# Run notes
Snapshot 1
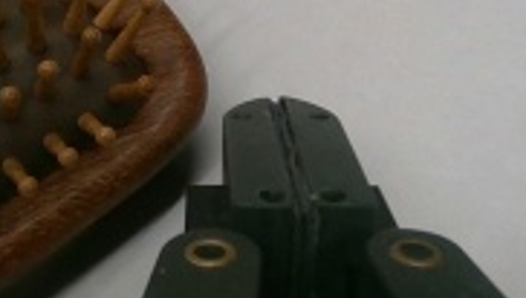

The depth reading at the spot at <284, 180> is 80mm.
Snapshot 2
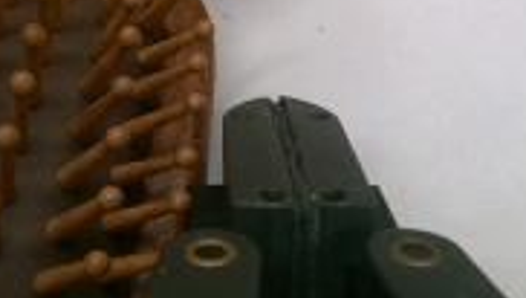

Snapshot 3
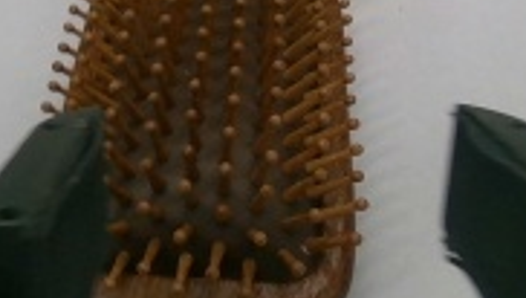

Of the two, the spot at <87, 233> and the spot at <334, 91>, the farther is the spot at <334, 91>.
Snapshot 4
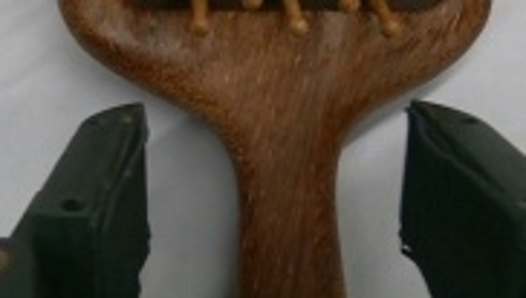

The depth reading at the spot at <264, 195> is 94mm.
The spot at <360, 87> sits 98mm from the camera.
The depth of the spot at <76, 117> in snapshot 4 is 124mm.
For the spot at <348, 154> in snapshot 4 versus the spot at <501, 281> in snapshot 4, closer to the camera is the spot at <501, 281> in snapshot 4.
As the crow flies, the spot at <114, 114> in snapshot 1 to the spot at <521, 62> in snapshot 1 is 92mm.
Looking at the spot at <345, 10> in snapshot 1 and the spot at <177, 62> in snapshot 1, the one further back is the spot at <345, 10> in snapshot 1.
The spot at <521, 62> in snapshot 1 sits 141mm from the camera.
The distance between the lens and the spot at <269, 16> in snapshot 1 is 145mm.
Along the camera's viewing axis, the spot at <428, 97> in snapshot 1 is 136mm out.
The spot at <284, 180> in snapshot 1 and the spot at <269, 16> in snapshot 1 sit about 74mm from each other.
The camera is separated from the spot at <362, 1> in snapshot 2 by 144mm.
